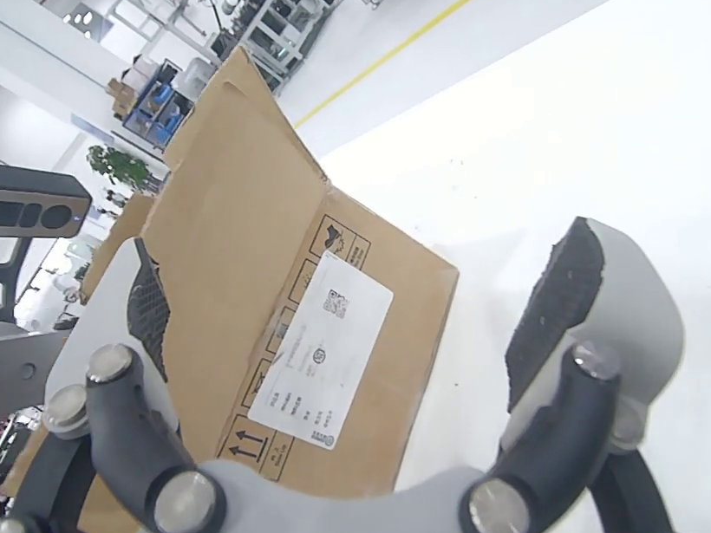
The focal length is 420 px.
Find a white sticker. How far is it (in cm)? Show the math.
Location: (311, 381)
Opposite edges: (289, 433), (363, 273)
Apparent size = √((363 - 289)² + (433 - 273)²) = 176 px
True size ≈ 12.9 cm
Depth = focal length × true size / apparent size = 420 × 12.9 / 176 = 30.8 cm
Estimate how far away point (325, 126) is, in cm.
314.6
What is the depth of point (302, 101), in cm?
416.0
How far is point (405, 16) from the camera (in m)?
2.90
